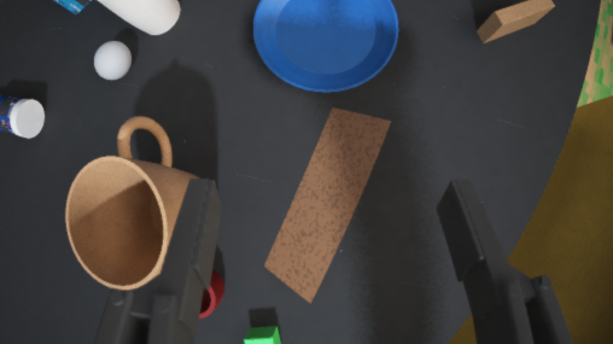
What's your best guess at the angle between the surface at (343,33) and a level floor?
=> about 0°
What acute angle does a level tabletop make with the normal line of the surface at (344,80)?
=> about 58°
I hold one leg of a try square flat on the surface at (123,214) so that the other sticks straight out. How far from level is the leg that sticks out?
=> about 5°
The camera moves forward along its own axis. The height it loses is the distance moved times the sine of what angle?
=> about 85°
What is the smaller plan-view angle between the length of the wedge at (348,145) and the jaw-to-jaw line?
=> about 67°
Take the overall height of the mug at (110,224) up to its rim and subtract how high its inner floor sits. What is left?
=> about 11.1 cm
